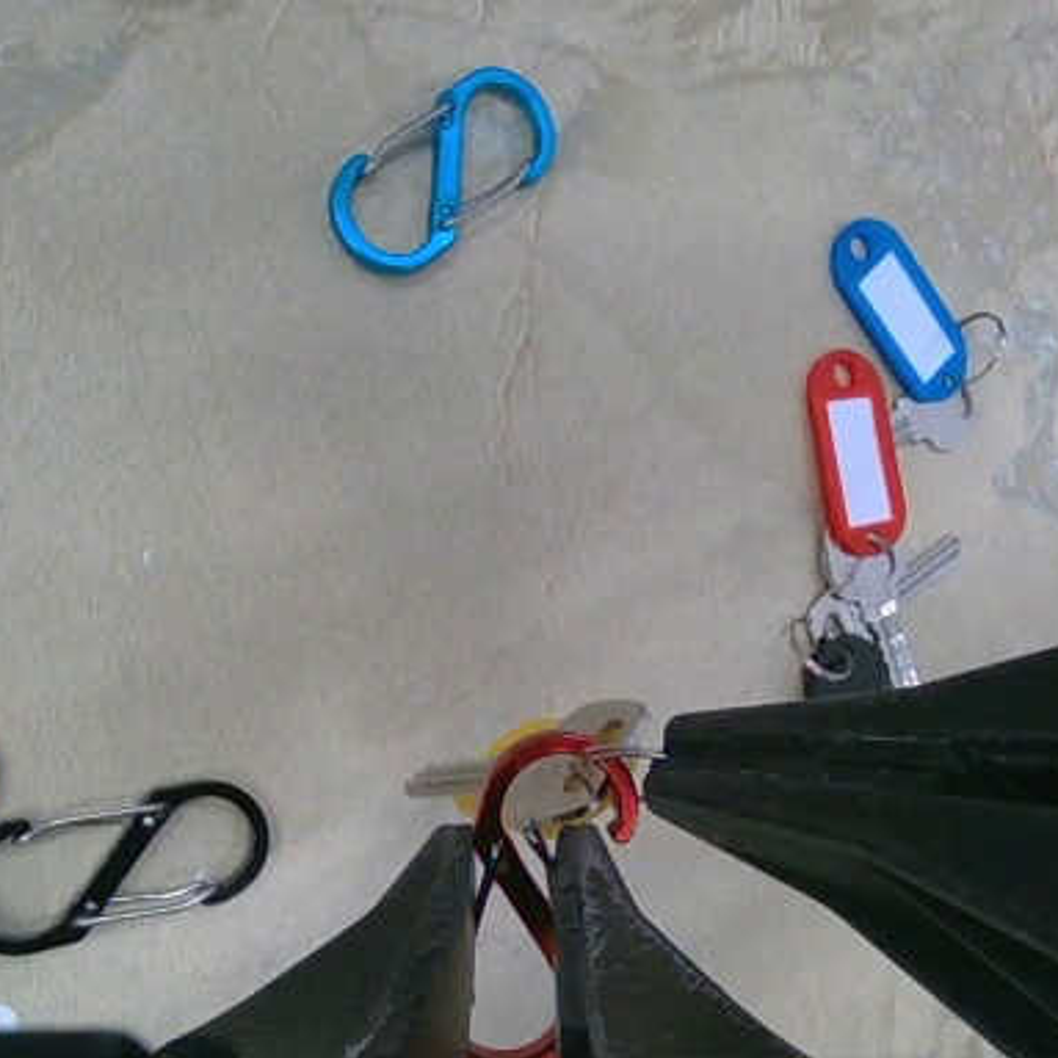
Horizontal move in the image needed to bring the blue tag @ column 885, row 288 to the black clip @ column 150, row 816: left.
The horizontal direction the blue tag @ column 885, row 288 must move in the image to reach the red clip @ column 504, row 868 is left.
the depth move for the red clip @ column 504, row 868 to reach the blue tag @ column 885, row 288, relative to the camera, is farther
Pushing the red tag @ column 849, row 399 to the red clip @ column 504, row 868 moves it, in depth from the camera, closer
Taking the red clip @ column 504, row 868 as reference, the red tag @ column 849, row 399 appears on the right side in the photo.
